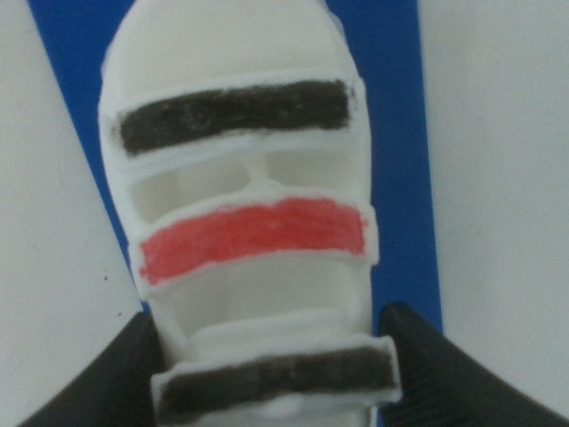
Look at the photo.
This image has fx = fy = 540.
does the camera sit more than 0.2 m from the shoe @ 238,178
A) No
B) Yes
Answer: A
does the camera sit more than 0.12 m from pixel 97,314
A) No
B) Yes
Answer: B
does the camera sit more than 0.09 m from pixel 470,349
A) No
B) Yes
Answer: B
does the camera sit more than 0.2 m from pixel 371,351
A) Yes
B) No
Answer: B
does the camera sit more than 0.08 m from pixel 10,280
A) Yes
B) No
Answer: A
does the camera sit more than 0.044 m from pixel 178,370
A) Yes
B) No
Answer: A
